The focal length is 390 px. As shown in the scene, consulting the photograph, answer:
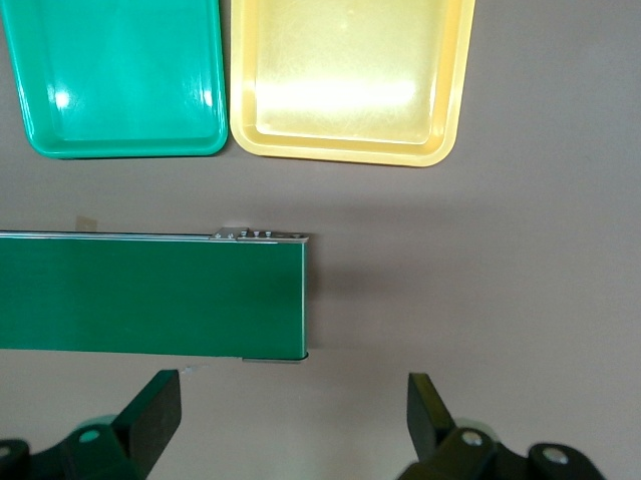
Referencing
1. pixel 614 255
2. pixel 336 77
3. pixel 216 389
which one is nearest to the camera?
pixel 336 77

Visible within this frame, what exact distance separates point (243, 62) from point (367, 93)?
149 mm

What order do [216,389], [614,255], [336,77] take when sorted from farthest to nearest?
1. [216,389]
2. [614,255]
3. [336,77]

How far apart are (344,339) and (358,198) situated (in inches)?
7.90

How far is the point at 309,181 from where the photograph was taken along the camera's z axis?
49.9cm

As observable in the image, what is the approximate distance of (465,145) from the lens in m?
0.48

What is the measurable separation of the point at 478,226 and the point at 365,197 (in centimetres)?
15.2

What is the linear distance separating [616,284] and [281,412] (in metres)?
0.50

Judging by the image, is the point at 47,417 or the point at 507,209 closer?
the point at 507,209

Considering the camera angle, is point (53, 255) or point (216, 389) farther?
point (216, 389)

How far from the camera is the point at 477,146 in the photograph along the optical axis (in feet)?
1.56

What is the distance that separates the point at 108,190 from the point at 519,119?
1.743 feet

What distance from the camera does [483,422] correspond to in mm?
571

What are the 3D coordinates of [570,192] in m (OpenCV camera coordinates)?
(0.316, -0.060, 0.484)

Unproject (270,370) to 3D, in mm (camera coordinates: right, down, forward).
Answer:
(-74, 192, 569)

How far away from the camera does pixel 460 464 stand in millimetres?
94

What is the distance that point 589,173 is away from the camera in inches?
18.78

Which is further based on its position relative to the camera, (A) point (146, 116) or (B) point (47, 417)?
(B) point (47, 417)

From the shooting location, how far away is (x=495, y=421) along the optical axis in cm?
57.0

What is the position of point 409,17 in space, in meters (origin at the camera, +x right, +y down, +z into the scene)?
(0.103, -0.257, 0.444)

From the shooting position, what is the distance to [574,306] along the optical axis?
52.0 cm

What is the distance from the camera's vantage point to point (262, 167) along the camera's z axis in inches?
19.61

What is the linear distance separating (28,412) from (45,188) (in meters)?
0.36
